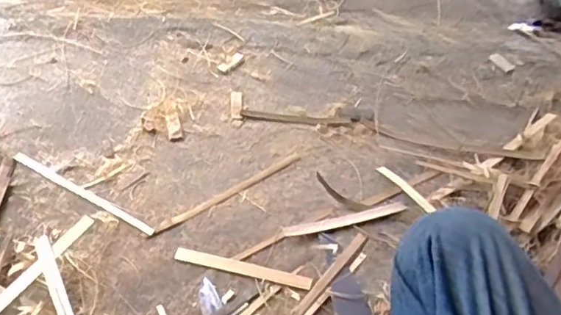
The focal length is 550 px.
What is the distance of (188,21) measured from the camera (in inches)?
54.46

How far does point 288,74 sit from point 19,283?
28.62 inches

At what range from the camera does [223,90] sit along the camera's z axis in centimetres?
121.2

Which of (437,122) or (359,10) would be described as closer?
(437,122)

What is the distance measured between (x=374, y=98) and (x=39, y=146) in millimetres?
704

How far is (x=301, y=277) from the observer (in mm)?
872

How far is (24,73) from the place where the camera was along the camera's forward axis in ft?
3.935

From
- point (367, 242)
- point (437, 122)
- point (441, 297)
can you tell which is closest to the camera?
point (441, 297)

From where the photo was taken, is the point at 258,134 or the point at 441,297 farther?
the point at 258,134

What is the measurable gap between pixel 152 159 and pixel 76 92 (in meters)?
0.278

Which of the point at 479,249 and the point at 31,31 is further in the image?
the point at 31,31

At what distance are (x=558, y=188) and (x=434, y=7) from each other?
0.761 m

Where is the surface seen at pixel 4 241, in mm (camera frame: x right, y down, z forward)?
(-452, 137, 855)

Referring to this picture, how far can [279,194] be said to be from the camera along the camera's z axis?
101.3cm

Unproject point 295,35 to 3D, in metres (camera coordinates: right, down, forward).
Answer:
(0.034, -0.293, 1.360)

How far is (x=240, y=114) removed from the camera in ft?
3.790

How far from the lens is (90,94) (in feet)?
3.845

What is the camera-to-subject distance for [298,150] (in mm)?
1093

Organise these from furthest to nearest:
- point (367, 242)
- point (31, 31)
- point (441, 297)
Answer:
point (31, 31) → point (367, 242) → point (441, 297)

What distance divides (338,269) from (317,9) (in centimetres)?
86.1

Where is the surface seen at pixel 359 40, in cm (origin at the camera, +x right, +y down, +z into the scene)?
(18.9, -28.3, 138.2)

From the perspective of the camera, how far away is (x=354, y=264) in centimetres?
91.7

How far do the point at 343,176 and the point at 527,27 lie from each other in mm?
773
